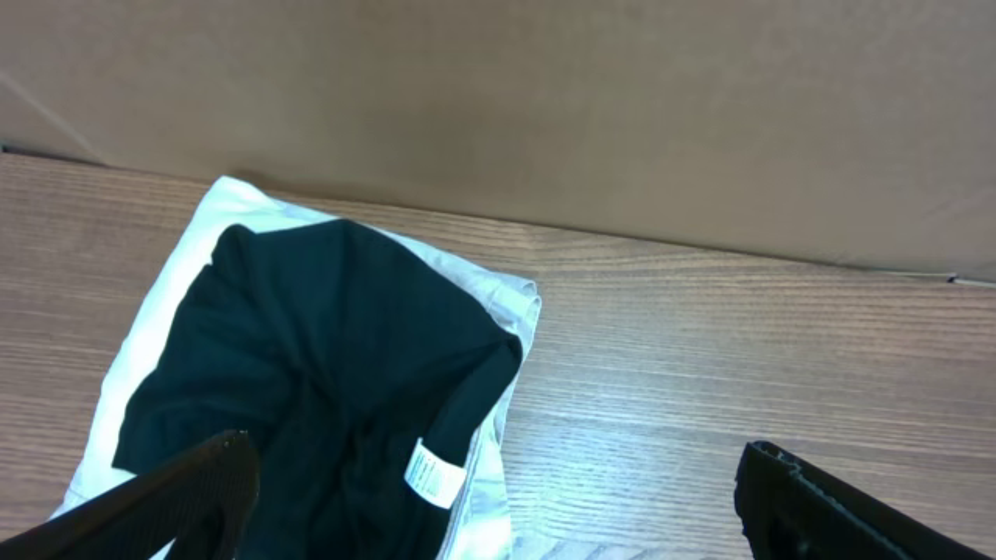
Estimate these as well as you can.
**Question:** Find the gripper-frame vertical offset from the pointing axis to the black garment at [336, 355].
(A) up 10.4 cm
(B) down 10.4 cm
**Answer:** (B)

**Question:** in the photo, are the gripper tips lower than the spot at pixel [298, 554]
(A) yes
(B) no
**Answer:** (B)

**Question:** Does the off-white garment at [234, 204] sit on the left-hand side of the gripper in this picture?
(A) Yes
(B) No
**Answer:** (A)

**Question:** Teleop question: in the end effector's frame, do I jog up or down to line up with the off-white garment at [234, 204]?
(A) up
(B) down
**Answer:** (B)

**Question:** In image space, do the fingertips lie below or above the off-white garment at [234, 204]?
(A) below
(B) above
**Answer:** (A)

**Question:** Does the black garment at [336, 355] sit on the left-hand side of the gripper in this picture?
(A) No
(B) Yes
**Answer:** (B)

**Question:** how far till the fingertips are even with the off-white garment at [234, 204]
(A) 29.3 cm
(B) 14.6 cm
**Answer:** (A)

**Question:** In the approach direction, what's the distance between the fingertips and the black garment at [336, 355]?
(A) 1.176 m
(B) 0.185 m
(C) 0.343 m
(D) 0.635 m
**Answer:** (B)

